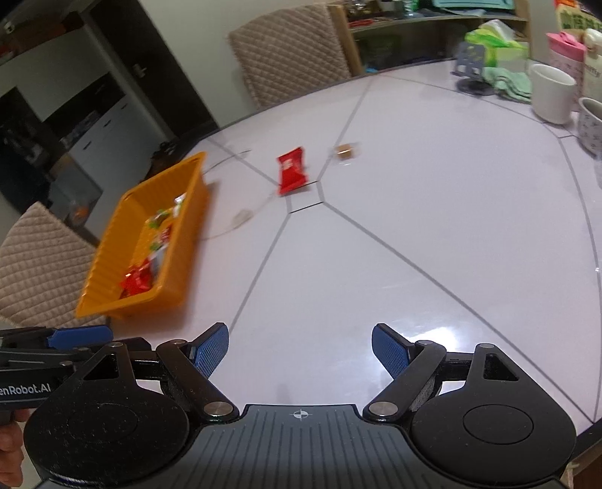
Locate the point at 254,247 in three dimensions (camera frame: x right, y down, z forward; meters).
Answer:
(-0.059, -0.016, 0.354)

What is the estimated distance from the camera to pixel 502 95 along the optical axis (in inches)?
13.98

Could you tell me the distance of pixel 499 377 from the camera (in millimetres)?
69

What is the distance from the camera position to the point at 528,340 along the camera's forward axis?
17.8 cm

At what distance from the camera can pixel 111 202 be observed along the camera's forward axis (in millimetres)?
1968

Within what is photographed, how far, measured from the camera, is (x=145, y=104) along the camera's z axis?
2.458m

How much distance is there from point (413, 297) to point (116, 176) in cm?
265.4

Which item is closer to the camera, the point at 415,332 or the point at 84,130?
the point at 415,332

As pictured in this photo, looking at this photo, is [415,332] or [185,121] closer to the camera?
[415,332]

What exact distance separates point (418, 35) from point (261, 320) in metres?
1.548

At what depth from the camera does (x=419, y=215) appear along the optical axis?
0.291 metres

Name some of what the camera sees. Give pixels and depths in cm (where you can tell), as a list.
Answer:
- padded chair (37, 263)
- red packet (291, 175): 37.8 cm

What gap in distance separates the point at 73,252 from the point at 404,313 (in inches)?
42.03

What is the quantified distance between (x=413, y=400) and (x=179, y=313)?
337mm

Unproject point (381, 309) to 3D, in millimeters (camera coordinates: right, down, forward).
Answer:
(74, 45, 251)

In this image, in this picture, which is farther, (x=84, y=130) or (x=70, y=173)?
(x=84, y=130)

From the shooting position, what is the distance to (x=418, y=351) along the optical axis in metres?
0.093

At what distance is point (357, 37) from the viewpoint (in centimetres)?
104.2
